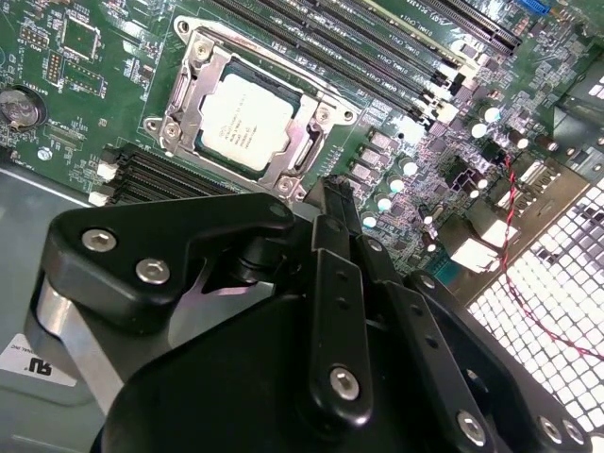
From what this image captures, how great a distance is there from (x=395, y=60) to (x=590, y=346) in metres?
0.155

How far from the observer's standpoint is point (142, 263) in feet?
0.236

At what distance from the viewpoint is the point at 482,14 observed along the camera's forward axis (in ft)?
0.572

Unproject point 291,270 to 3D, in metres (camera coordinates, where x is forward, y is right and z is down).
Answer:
(0.111, -0.003, 0.014)

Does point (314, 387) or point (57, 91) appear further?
point (57, 91)

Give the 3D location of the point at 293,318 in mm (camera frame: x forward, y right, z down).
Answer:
(82, -2, 21)

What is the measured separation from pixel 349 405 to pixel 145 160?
19.5cm

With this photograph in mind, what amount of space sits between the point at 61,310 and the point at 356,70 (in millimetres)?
169

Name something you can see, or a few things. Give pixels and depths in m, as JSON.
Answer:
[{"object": "silver cpu cover", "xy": [308, 143], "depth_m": 0.206}]

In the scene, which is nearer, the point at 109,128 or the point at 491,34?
the point at 491,34

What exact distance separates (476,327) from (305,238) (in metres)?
0.056

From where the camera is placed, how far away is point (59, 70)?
0.195m

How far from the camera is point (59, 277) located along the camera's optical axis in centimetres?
6.8

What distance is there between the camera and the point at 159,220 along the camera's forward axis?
0.278 ft

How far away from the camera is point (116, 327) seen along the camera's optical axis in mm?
70

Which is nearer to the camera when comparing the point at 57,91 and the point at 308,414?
the point at 308,414

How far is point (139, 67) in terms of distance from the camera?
19.3 cm

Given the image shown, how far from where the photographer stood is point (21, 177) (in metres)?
0.221
